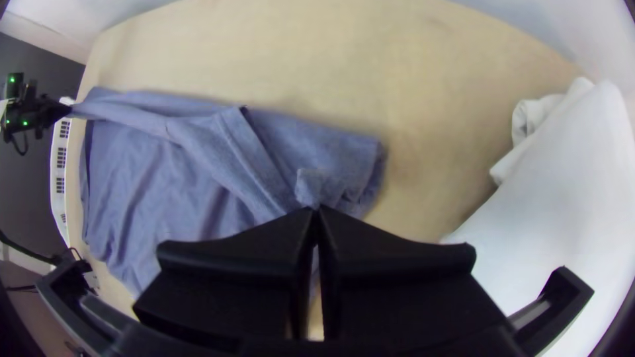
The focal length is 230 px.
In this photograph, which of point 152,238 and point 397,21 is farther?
point 152,238

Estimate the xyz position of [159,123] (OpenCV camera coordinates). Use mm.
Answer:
(-193, -34, 227)

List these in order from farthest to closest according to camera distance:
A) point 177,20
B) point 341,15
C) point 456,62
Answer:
point 177,20, point 341,15, point 456,62

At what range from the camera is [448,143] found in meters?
0.178

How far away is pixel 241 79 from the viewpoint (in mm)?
226

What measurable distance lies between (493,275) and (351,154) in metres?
0.146

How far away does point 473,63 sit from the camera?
176 mm

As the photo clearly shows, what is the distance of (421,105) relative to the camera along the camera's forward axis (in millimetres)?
185

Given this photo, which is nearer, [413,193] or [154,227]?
[413,193]

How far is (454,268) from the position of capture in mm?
37

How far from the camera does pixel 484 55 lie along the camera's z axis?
0.567 feet

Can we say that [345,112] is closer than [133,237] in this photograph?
Yes

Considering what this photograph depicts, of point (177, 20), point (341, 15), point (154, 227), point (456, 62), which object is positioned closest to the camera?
point (456, 62)

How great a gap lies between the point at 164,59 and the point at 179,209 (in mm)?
221

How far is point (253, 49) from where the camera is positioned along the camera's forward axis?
22.7 cm

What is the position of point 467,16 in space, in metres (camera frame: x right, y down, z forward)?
(0.166, -0.150, 0.179)

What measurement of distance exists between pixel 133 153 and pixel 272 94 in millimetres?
231

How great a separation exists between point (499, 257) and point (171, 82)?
0.386 meters

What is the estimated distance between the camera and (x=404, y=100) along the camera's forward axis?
189mm

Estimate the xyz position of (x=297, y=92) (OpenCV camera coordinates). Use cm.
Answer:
(-2.0, -5.7, 21.1)

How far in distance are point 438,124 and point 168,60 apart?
13.91 inches

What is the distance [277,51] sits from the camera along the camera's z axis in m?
0.220

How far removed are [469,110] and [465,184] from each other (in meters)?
0.068
